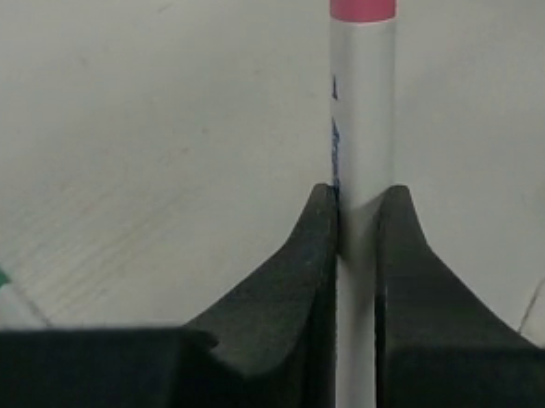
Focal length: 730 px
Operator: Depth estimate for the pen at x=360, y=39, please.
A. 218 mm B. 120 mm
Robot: B. 120 mm
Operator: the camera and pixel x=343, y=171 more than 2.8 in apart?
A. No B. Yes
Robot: B. Yes
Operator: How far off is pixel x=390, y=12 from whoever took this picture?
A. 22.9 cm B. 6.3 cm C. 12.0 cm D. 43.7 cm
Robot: C. 12.0 cm
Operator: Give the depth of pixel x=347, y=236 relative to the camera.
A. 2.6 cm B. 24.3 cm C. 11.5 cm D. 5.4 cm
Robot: C. 11.5 cm
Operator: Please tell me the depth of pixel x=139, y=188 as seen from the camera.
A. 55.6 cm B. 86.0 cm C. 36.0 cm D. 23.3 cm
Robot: C. 36.0 cm
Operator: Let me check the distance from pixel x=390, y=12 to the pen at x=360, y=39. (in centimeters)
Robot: 0.7 cm
